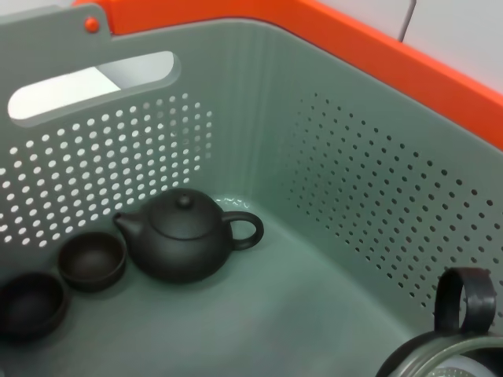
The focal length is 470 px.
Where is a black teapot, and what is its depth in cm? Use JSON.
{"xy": [181, 241], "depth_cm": 34.7}
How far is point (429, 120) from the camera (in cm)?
28.4
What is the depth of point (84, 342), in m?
0.327
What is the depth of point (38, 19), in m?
0.260
